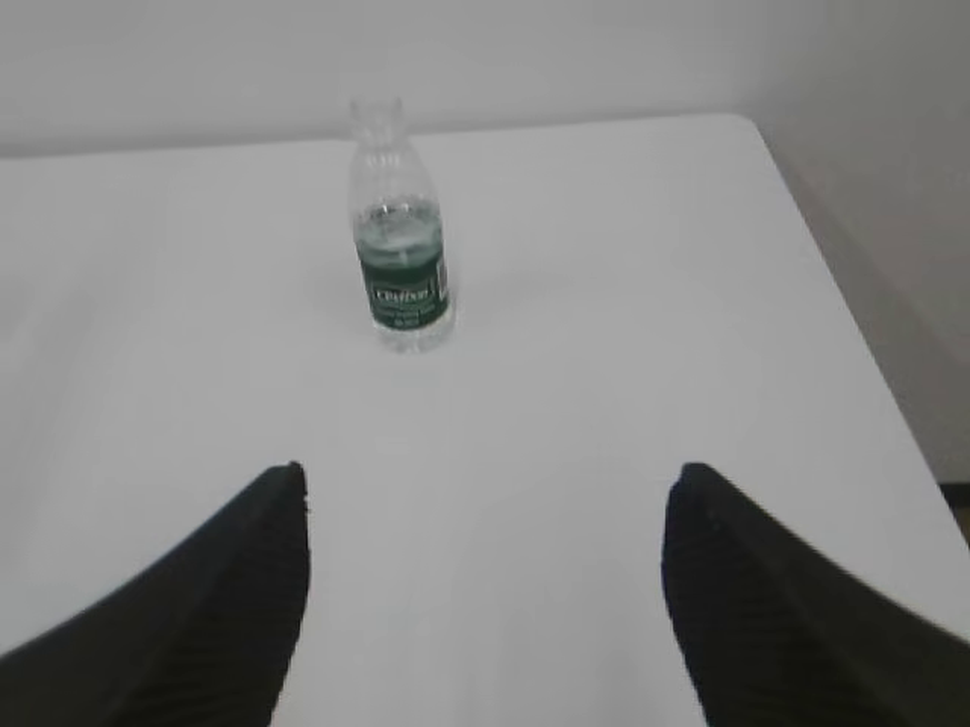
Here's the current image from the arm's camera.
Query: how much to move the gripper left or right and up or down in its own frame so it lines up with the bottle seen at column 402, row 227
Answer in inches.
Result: It's 1.6 in left and 2.1 in down.
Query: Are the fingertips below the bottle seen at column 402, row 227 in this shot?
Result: Yes.
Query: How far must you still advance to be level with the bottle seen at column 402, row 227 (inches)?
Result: 13.4 in or so.
